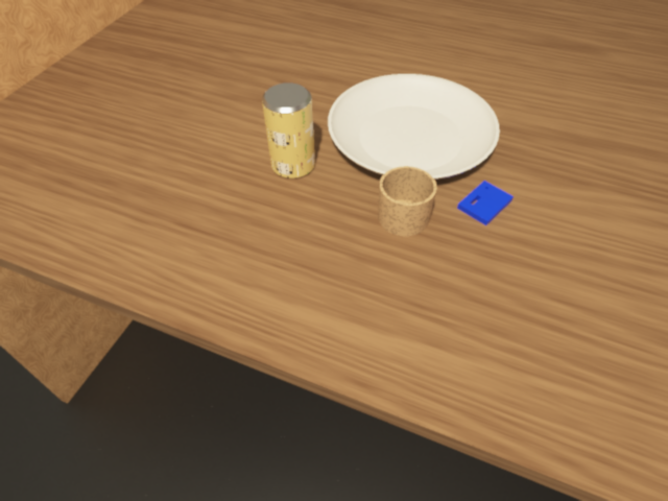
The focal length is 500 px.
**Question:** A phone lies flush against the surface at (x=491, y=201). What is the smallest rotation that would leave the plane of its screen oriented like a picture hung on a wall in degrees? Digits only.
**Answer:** 90

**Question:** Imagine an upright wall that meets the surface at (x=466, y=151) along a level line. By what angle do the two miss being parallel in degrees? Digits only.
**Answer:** 66

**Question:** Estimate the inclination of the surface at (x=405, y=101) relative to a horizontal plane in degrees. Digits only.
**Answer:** 21

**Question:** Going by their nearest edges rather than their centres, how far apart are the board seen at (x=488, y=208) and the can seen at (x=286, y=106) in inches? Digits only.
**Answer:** 9

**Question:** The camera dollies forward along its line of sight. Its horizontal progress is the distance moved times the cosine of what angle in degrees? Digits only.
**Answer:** 51

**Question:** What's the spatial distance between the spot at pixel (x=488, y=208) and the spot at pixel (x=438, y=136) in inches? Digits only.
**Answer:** 7

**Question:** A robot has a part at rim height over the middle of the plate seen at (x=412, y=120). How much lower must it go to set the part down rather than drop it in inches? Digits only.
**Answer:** 1

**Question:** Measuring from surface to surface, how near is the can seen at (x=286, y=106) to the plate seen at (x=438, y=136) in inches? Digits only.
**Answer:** 1

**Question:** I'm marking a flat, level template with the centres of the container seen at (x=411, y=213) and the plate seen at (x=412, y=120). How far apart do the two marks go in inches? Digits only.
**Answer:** 7

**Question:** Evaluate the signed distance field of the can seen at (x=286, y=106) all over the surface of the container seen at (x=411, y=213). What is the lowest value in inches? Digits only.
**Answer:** 5

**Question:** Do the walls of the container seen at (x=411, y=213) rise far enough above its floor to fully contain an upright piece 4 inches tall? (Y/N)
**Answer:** N

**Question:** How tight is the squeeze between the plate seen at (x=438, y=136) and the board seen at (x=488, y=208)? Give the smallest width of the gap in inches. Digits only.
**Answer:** 1

